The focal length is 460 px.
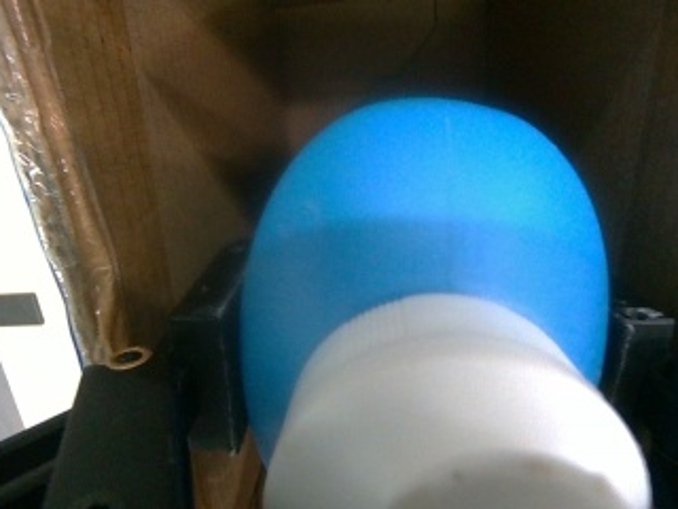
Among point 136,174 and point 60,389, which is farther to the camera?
point 60,389

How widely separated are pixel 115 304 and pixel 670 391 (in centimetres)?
8.7

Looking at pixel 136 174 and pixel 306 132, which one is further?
pixel 306 132

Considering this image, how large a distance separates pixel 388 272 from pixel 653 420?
0.052 meters

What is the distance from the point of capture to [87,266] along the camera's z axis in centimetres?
7.0

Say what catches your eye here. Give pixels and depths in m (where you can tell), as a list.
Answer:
- blue bottle [426, 255]: 0.070 m
- white cap [454, 414]

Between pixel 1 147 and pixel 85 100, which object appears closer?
pixel 85 100

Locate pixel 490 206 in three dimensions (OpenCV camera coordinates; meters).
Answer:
(0.024, -0.008, 0.072)

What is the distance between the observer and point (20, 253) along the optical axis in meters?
0.265

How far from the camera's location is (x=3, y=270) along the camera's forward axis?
0.886ft

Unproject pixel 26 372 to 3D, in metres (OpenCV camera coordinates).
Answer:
(-0.199, 0.075, 0.294)

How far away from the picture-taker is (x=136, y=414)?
0.061 meters

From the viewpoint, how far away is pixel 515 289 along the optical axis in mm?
72

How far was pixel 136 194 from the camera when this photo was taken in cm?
8.3

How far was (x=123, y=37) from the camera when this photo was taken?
7.8cm

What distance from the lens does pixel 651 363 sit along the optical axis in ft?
0.254

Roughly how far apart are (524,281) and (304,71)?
0.178 m
